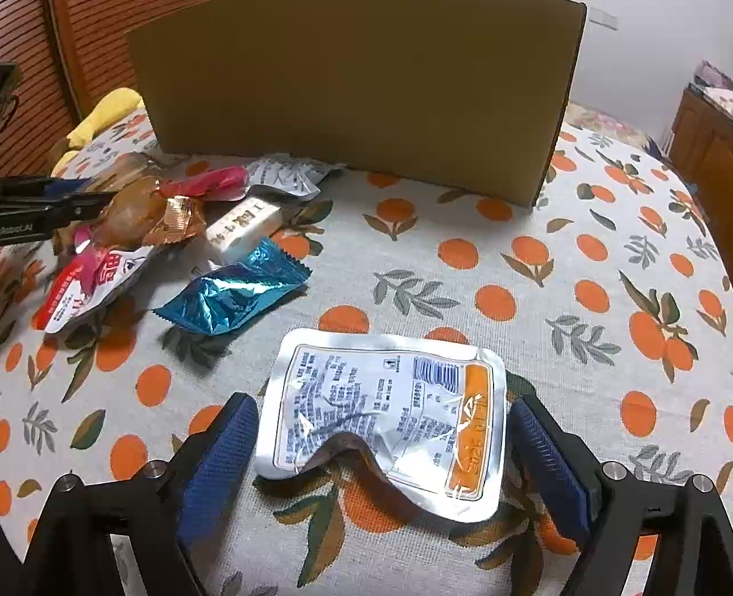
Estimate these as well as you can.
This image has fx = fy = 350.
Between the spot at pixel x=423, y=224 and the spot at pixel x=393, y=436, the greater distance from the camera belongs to the spot at pixel x=423, y=224.
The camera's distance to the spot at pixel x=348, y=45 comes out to 14.5 centimetres.
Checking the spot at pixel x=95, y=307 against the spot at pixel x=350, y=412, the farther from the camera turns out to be the spot at pixel x=95, y=307.
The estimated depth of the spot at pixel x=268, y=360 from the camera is 13.2 centimetres.
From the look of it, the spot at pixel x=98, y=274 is 14.1 centimetres from the camera.
